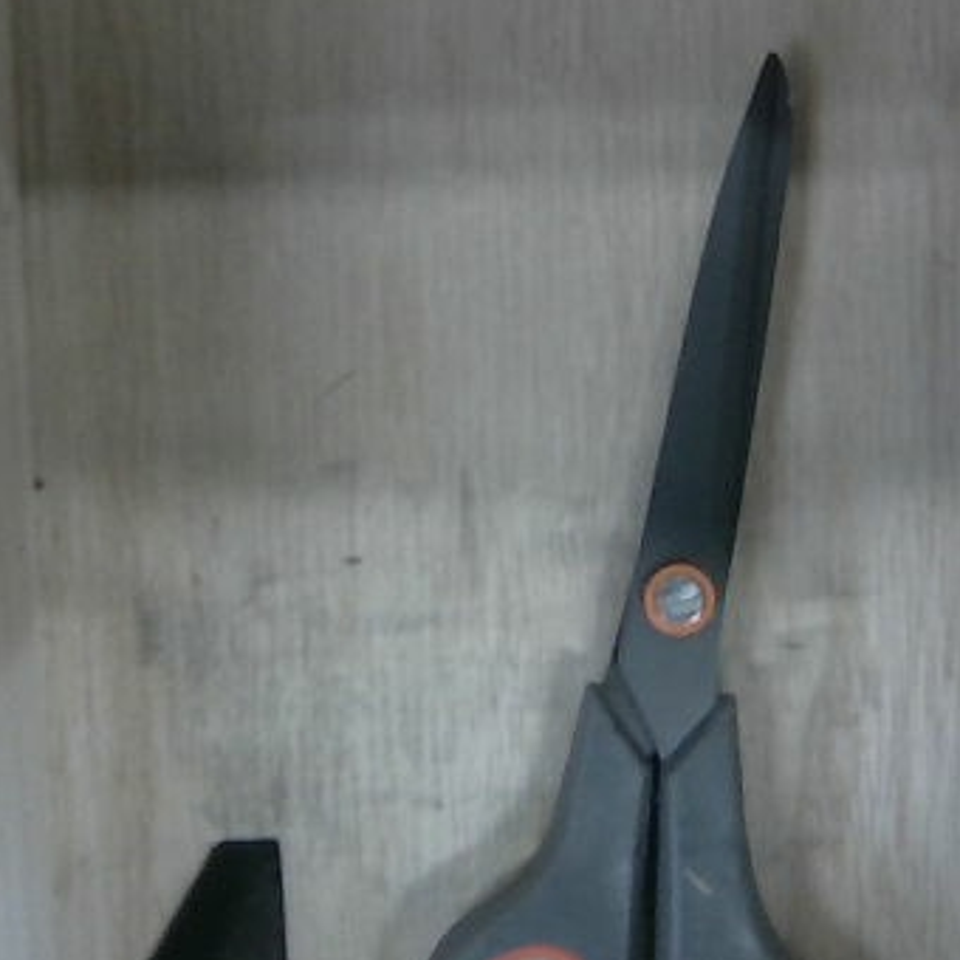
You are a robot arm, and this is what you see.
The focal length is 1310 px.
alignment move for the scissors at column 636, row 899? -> 0.1 in to the left, 0.8 in down
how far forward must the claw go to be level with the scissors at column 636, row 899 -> Roughly 1.3 in
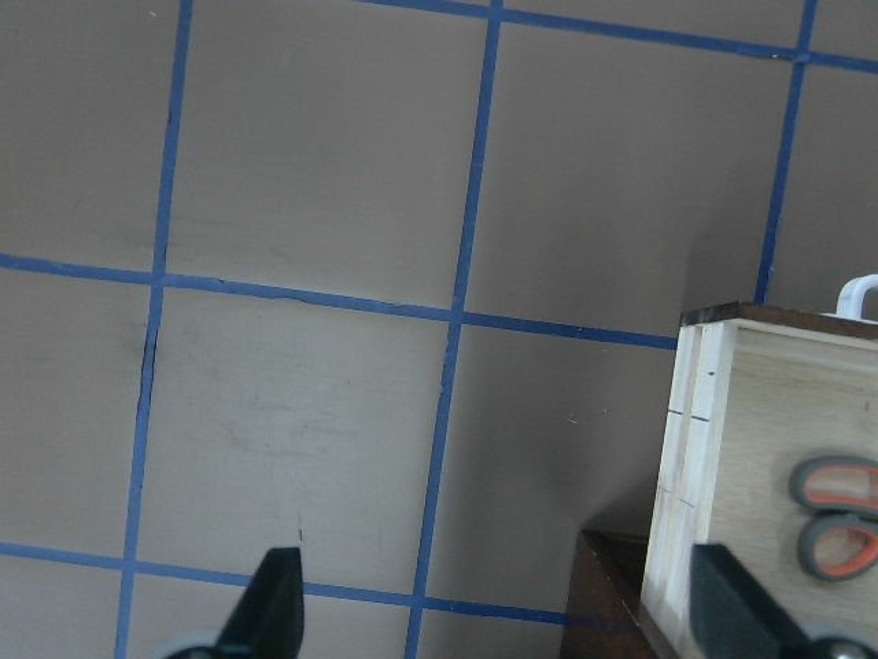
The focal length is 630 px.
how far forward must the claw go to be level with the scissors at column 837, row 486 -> Roughly 9.3 in
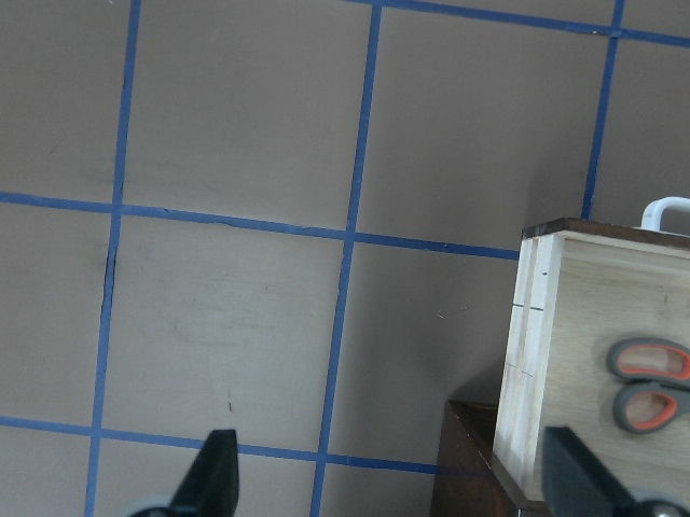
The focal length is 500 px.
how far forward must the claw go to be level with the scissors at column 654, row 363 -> Roughly 9.7 in
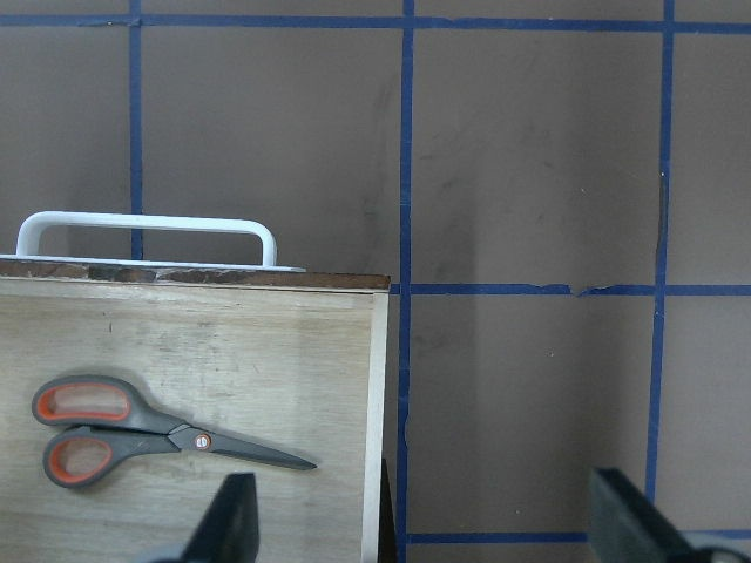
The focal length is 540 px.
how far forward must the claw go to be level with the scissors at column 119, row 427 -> Roughly 8.5 in
